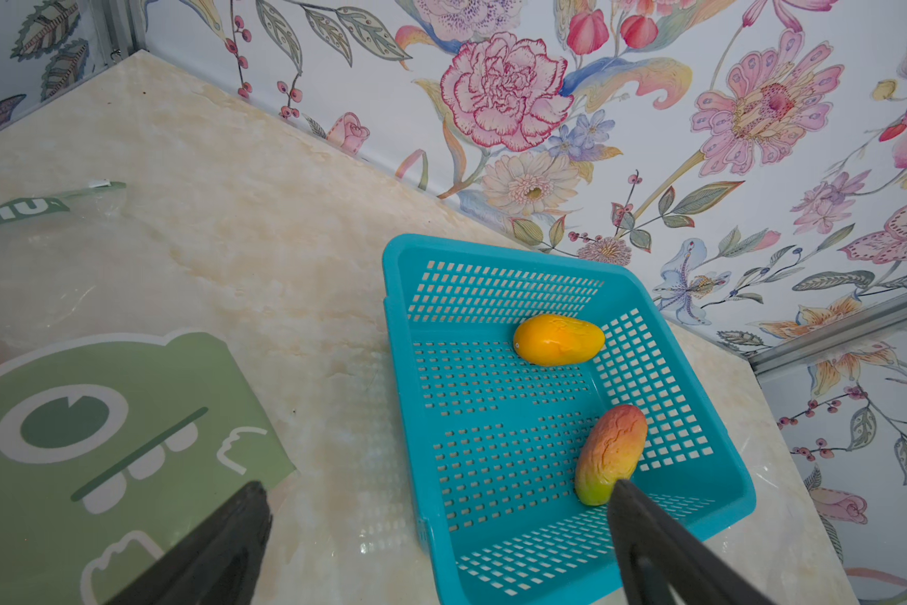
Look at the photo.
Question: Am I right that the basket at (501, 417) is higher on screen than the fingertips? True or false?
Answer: True.

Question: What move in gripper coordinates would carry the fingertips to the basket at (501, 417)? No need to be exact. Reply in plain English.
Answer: It's 3 inches to the right, 7 inches down and 9 inches forward in the gripper's frame.

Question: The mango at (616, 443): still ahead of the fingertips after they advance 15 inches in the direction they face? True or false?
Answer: False.

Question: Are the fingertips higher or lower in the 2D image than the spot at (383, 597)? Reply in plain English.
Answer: In the 2D image, the fingertips appear higher than the spot at (383, 597).

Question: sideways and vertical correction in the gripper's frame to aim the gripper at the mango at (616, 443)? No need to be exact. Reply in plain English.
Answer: The sideways and vertical offset from the gripper's axis to the mango at (616, 443) is 7 inches to the right and 8 inches down.

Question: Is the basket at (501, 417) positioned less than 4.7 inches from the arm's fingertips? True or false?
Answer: False.

